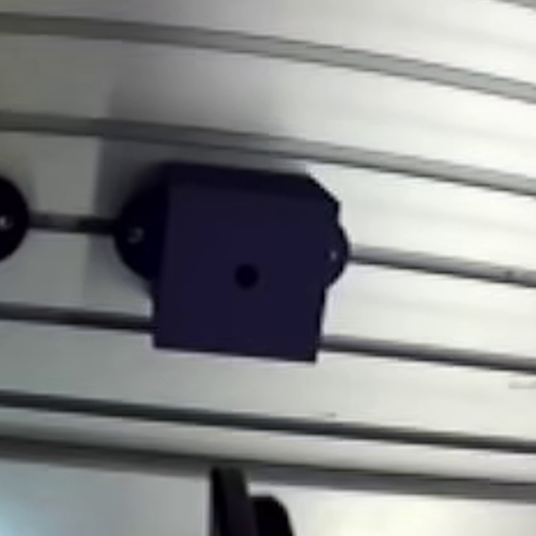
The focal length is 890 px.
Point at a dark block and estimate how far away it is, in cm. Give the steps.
Location: (251, 228)
Endpoints: (164, 255), (335, 271)
Size in pixels = sqrt((335 - 164)^2 + (271 - 255)^2) = 172 px
Physical size: about 7.6 cm
Depth = focal length * physical size / size in pixels = 890 * 7.6 / 172 = 39.3 cm
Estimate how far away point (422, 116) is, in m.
0.42
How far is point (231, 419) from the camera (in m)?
0.49
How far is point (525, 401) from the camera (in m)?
0.48
